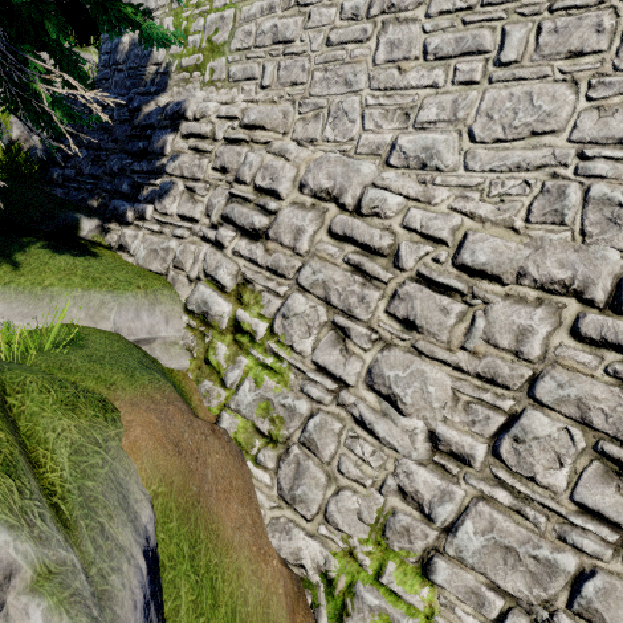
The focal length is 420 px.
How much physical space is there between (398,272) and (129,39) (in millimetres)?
8555

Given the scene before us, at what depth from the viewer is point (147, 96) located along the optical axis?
8236 millimetres

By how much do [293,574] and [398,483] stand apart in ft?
4.49

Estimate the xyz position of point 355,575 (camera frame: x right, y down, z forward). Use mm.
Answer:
(453, 2733, 4235)

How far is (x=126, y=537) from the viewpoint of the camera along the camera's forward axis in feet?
8.47

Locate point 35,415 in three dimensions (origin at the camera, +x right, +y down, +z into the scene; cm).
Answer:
(-180, 68, 264)

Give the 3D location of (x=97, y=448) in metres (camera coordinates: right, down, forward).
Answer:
(-1.47, 0.94, 2.78)

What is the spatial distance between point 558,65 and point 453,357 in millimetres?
2859

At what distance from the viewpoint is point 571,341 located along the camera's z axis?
3.76 m

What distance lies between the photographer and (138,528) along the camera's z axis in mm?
2725

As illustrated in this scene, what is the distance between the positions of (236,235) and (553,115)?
3.82 m

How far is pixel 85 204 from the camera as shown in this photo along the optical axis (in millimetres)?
8481

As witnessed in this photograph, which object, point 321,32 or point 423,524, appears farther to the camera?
point 321,32

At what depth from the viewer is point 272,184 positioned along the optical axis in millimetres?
5649

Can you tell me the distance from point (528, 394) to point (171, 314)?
4.58 metres

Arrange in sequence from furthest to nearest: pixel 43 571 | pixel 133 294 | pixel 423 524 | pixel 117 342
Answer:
pixel 133 294, pixel 117 342, pixel 423 524, pixel 43 571

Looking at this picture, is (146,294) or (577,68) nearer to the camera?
(577,68)

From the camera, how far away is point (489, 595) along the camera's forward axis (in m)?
3.67

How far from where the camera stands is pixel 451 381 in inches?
166

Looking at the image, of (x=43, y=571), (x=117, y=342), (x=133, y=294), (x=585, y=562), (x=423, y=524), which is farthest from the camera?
(x=133, y=294)

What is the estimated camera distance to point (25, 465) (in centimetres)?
235

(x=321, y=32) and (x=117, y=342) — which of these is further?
(x=321, y=32)

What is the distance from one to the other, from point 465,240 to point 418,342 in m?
1.10
